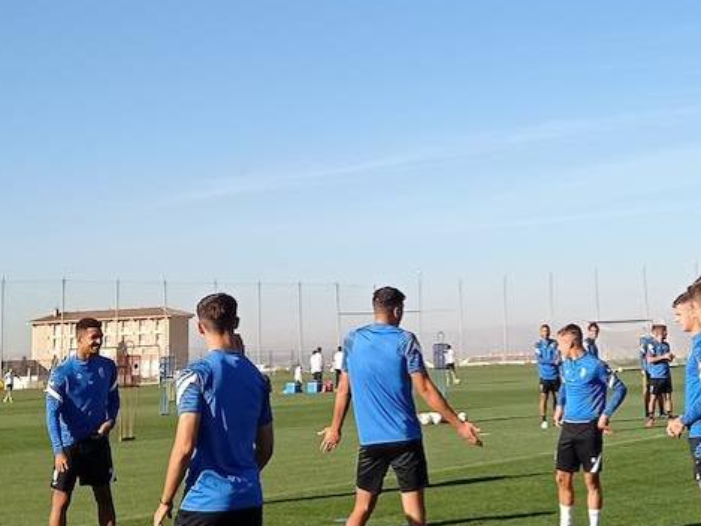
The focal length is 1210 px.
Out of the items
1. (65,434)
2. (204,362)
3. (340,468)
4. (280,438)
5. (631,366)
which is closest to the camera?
(204,362)

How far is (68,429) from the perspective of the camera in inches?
440

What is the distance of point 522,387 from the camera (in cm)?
5164

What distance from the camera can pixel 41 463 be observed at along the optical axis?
22.6 metres

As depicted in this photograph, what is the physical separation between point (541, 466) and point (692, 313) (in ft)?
40.9

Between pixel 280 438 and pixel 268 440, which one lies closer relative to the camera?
pixel 268 440

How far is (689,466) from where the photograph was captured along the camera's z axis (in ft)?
56.2

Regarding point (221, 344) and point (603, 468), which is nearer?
point (221, 344)

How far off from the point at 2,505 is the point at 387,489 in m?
4.95

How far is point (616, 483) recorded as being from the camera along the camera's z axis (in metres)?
16.1

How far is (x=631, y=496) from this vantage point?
575 inches

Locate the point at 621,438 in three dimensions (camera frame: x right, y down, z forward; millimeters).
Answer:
(5368, 3504, 23502)

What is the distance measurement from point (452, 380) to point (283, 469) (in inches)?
1501

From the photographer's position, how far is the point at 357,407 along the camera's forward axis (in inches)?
346

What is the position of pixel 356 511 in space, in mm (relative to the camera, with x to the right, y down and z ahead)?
(58, 1874, 9140)

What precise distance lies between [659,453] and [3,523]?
10603 millimetres

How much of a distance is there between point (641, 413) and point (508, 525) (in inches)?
775

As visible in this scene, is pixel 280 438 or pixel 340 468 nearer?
pixel 340 468

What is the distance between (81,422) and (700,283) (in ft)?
21.2

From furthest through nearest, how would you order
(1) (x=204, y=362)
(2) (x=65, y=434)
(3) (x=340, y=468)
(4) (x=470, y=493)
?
1. (3) (x=340, y=468)
2. (4) (x=470, y=493)
3. (2) (x=65, y=434)
4. (1) (x=204, y=362)

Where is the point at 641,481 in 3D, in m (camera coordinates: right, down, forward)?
(3.96, 2.99, 16.05)

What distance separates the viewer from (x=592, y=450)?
11.8m

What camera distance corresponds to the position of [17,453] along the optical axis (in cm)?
2526
